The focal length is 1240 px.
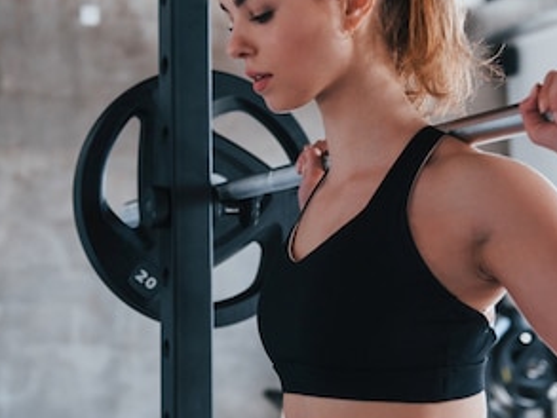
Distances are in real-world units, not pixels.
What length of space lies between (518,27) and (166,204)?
6.61 m

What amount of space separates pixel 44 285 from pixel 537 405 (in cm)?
286

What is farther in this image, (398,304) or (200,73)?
(200,73)

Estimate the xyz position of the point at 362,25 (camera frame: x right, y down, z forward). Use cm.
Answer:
(9, -20, 138)

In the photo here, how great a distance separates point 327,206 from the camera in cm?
141

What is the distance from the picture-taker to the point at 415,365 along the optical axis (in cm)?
122

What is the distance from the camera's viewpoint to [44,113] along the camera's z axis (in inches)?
280

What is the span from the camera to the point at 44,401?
705 centimetres

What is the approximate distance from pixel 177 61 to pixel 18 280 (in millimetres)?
5709

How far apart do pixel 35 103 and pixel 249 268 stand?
1.65 m

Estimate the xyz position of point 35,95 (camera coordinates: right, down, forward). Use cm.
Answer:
(-138, -64, 711)

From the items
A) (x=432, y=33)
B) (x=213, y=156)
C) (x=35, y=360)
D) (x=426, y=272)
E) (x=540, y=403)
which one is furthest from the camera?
(x=35, y=360)

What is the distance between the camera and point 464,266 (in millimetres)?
1203

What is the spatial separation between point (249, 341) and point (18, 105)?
193 cm

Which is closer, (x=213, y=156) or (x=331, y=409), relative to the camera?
(x=331, y=409)

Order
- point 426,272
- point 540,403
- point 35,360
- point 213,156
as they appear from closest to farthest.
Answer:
point 426,272 < point 213,156 < point 540,403 < point 35,360

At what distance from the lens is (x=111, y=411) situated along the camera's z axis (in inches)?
283

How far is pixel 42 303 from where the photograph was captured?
7.07 m

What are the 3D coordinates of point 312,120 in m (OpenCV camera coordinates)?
(0.21, -0.55, 7.67)

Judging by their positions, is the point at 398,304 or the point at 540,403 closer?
the point at 398,304

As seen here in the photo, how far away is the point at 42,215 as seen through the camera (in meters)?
7.08

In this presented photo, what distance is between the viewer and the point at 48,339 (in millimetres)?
7074

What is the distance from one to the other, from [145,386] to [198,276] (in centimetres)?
586
